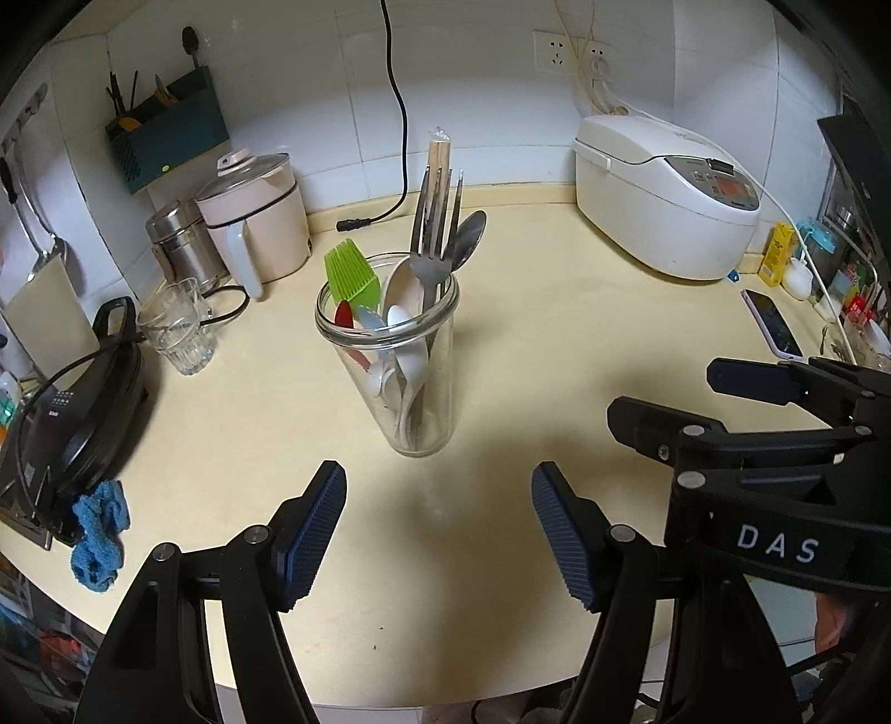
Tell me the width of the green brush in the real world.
1.1 in
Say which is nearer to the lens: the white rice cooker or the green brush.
the green brush
